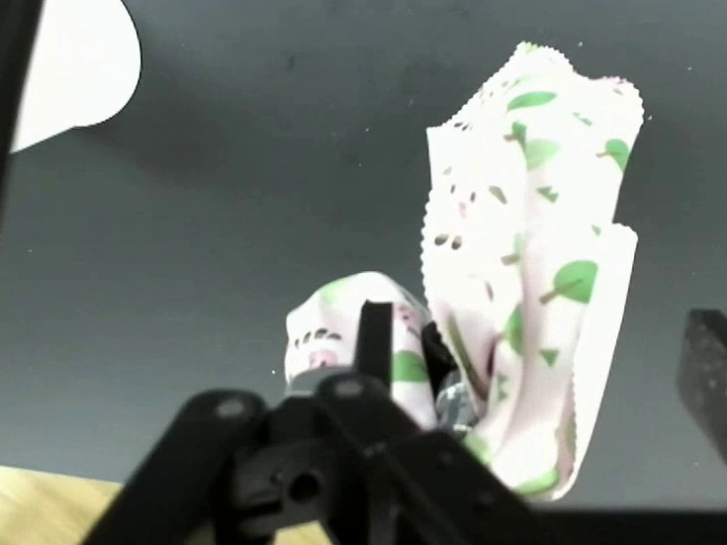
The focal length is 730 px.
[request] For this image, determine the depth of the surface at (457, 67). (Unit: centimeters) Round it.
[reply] 38 cm
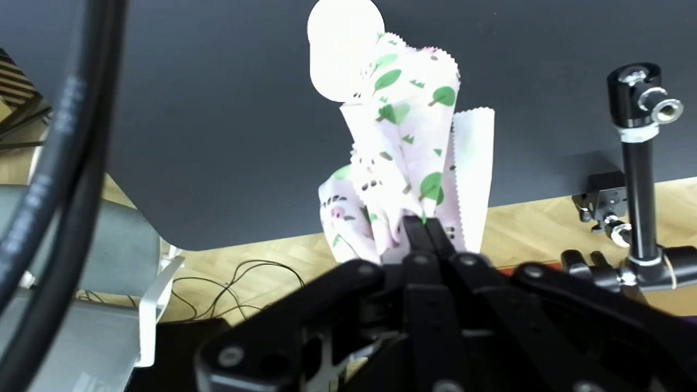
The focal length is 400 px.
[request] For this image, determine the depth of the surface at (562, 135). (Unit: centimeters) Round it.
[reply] 56 cm
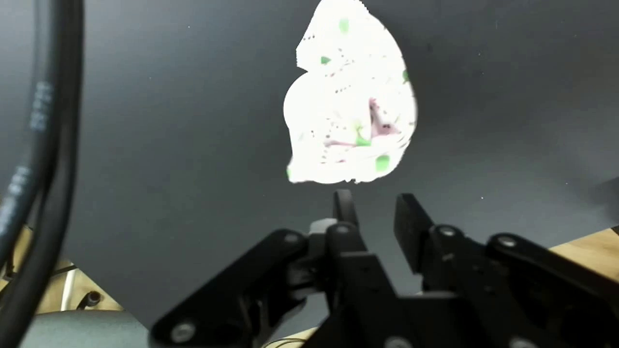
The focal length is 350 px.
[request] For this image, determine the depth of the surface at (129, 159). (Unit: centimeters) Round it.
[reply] 43 cm
